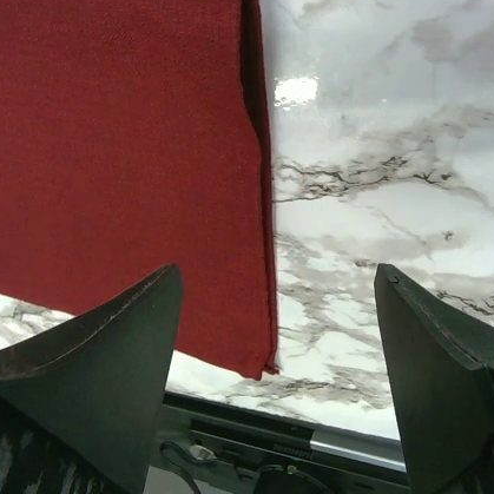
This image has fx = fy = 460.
From the lens, the dark red napkin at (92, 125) is about 0.23 m away.
To reach the dark red napkin, the hand has to go left.
